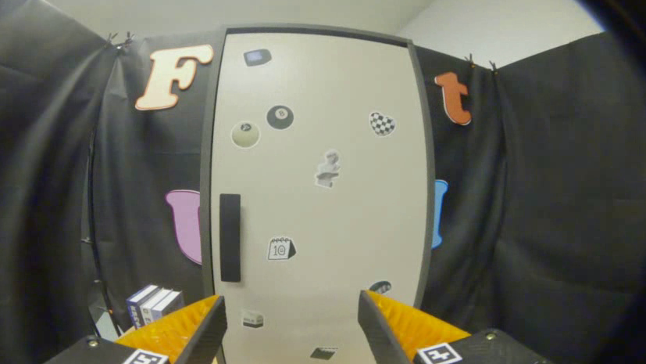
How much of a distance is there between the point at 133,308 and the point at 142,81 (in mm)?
892

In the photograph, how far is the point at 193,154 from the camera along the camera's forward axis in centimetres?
78.0

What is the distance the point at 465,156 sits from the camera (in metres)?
0.945

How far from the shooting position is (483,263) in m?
0.929

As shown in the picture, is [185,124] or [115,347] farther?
[185,124]

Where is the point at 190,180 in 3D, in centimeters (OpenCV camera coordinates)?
(-43.9, -1.1, 77.6)

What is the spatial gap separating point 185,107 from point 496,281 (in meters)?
1.518

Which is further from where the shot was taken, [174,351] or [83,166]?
[83,166]

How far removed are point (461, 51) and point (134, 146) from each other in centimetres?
162.7

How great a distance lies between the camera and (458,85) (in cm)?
94.2

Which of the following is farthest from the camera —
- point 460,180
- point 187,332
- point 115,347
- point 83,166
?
point 460,180

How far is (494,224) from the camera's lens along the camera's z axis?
0.922 meters

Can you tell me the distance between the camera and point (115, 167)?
27.37 inches

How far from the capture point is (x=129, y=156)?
70.4 centimetres

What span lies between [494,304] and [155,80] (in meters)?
1.800

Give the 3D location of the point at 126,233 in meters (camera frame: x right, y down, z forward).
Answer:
(-0.696, 0.203, 0.702)

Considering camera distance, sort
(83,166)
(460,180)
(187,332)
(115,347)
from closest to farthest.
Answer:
(115,347), (187,332), (83,166), (460,180)

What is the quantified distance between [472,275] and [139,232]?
4.465 ft

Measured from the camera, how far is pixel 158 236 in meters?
0.735

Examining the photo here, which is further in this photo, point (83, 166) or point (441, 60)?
point (441, 60)

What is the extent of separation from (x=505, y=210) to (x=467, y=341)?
1145mm

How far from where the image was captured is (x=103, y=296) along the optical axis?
0.617m

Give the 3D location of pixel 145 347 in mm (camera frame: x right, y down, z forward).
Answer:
(-69, 76, 62)
